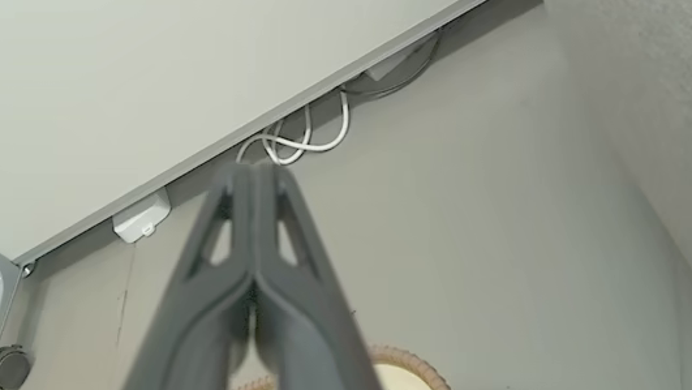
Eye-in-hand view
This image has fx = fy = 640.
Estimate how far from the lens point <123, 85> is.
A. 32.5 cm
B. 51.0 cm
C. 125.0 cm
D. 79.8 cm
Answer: D
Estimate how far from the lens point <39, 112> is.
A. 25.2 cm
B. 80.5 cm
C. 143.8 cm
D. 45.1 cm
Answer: B
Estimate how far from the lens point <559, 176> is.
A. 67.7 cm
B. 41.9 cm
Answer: A
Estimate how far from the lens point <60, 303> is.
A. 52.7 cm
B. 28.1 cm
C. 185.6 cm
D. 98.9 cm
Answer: D
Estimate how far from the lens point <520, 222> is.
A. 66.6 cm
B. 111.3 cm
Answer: A
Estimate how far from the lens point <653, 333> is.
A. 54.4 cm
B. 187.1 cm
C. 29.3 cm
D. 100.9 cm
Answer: A
